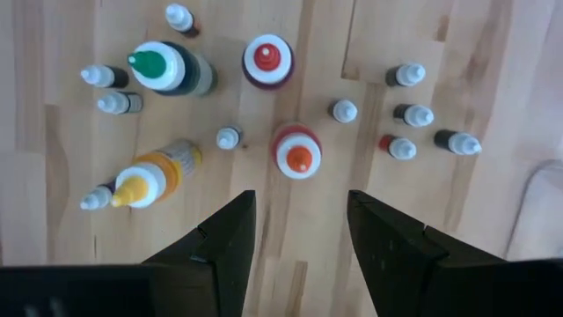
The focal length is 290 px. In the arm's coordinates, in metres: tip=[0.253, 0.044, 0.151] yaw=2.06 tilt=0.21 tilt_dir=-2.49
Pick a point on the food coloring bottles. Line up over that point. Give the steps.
Food coloring bottles: pixel (298, 151)
Going straight down, the gripper lands at: (301, 173)
Gap right in the picture ≈ -0.001 m
Gap up in the picture ≈ 0.013 m
Picture right, in the arm's axes = (cos(yaw), sin(yaw)) = (cos(2.06), sin(2.06)) = (-0.470, 0.883)
Picture up, in the arm's axes = (-sin(yaw), cos(yaw)) = (-0.883, -0.470)
Move = gap right × picture right + gap up × picture up = -0.001 × (-0.470, 0.883) + 0.013 × (-0.883, -0.470) = (-0.011, -0.007) m
New position = tip + move = (0.253, 0.044) + (-0.011, -0.007) = (0.242, 0.037) m
Distance to move = √((-0.011)² + (-0.007)²) = 0.013 m
Lined up before the move (within 0.02 m)? 0.013 < 0.02, so yes
